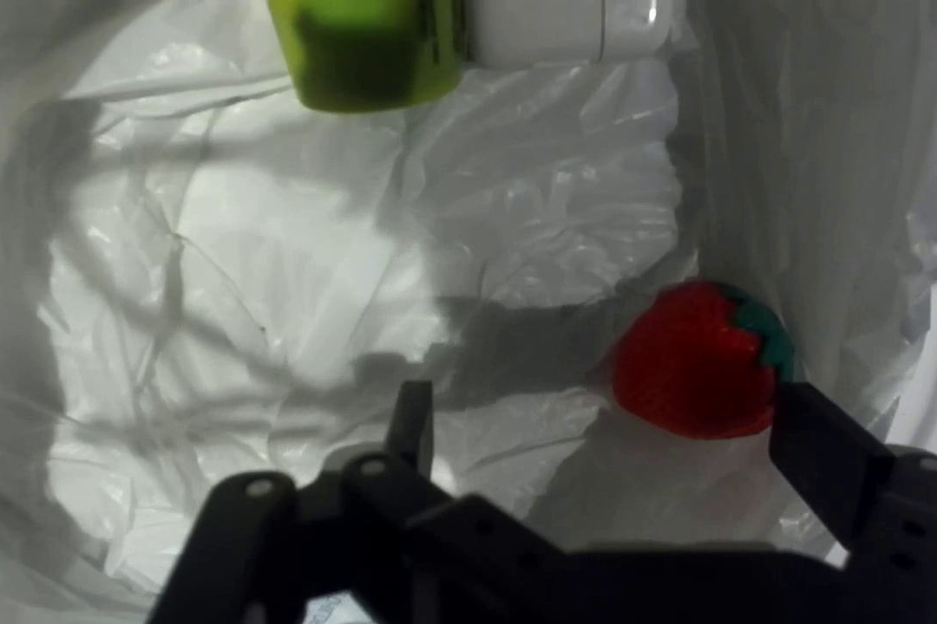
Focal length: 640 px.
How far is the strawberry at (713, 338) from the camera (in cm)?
17.8
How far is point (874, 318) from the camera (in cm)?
15.1
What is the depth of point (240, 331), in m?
0.181
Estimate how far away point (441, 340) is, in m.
0.189
